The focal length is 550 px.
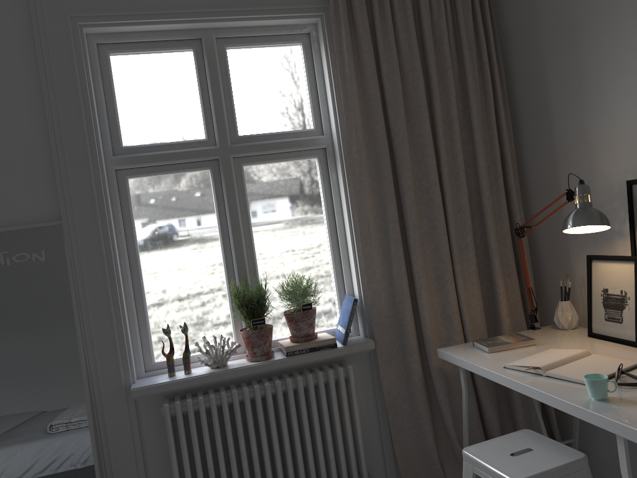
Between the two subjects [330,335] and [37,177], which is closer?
[37,177]

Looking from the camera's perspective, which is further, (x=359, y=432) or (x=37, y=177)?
(x=359, y=432)

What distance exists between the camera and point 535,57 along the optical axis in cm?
254

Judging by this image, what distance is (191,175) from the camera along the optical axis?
2553 mm

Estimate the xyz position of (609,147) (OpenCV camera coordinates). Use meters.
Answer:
(1.16, -0.36, 2.19)

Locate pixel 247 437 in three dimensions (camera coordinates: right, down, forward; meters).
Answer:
(-0.32, 0.90, 2.48)

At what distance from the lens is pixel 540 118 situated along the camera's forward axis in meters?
2.57

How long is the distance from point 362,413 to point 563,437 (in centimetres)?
102

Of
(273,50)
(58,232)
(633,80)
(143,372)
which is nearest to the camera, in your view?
(633,80)

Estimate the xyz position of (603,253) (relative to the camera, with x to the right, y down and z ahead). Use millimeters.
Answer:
(1190, 69, 2306)

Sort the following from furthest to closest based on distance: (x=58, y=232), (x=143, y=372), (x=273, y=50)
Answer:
(x=273, y=50) > (x=143, y=372) > (x=58, y=232)

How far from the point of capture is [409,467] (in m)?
2.60

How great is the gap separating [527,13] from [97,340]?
240 centimetres

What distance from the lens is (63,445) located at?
222 cm

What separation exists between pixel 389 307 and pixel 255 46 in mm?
1389

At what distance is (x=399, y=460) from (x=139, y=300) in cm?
141

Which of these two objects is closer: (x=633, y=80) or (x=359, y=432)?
(x=633, y=80)

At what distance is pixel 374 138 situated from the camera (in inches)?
99.8

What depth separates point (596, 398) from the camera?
158 centimetres

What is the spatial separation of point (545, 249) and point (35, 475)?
2.43 meters

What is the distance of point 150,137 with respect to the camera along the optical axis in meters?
2.51

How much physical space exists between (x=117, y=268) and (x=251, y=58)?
1.15 metres

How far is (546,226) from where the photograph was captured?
2.63 meters
